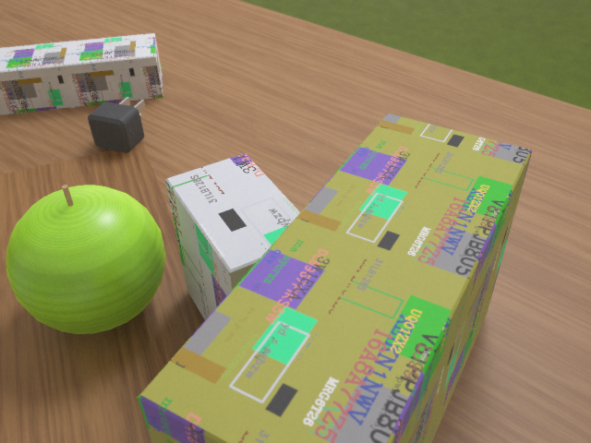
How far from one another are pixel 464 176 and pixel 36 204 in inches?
7.50

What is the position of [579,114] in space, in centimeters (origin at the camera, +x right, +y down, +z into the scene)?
(21.3, -8.0, 44.8)

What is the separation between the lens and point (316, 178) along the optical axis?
0.393 meters

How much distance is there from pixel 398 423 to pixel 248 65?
426 millimetres

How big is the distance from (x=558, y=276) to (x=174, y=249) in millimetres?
212

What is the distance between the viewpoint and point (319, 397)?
0.500 feet

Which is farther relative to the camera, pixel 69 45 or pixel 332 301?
pixel 69 45

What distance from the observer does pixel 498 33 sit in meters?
2.466

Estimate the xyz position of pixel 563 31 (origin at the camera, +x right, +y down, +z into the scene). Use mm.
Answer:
(1105, -782, 2466)

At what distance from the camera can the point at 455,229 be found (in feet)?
0.659

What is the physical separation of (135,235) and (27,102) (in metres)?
0.255

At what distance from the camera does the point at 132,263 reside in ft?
0.873

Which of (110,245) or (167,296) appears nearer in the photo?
(110,245)

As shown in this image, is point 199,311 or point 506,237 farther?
point 199,311

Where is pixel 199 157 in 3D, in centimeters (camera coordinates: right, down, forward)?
(-6.7, -4.5, 41.5)

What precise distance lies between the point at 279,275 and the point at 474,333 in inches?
4.79

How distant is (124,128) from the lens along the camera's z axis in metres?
0.405

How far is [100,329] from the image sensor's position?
0.906ft

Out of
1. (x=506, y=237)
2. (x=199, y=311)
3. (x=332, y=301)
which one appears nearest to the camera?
(x=332, y=301)

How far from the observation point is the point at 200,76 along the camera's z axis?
51.0 centimetres

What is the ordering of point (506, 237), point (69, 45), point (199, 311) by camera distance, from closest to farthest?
point (506, 237), point (199, 311), point (69, 45)

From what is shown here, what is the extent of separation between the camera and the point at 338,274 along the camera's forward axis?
186 mm

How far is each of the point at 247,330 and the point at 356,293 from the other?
3.5cm
